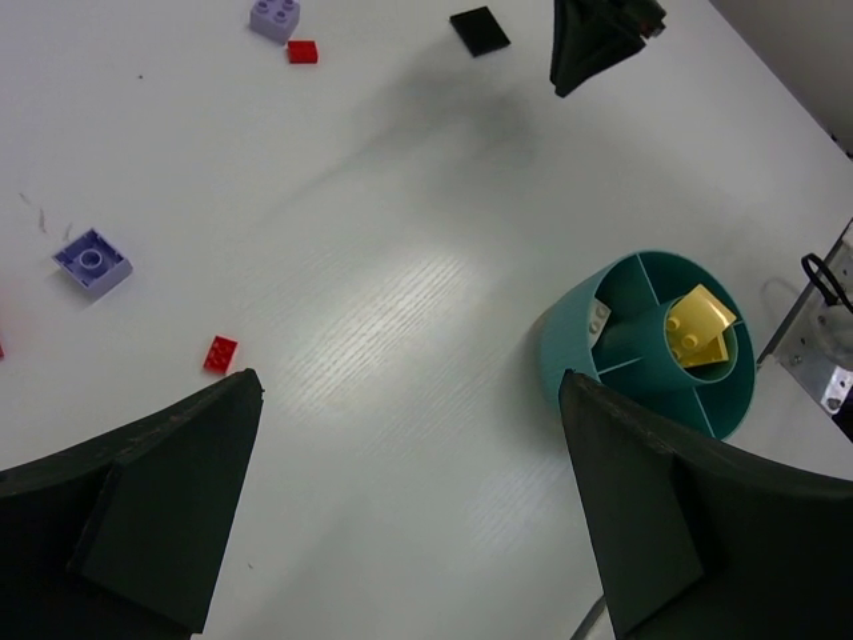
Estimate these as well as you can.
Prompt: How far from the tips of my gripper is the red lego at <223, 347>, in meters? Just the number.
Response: 0.254

